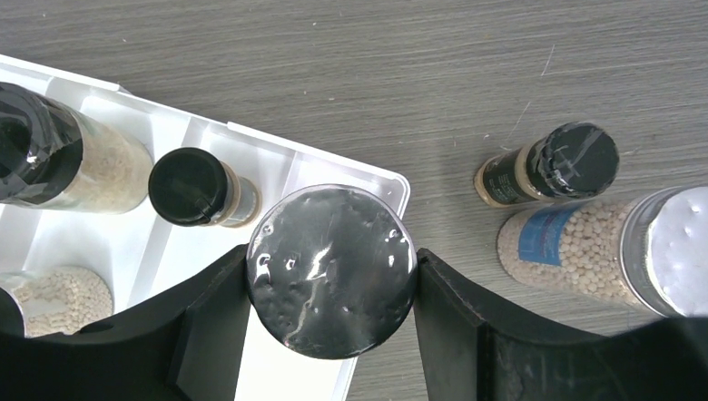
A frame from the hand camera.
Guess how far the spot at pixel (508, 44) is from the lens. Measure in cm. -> ~32.5 centimeters
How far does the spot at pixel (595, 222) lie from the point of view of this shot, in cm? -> ~20.3 centimeters
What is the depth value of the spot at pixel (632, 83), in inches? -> ~12.9 inches
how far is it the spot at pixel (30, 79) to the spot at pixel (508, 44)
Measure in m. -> ~0.372 meters
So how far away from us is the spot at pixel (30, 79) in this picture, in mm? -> ~283 millimeters
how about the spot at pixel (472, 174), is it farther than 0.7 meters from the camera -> no
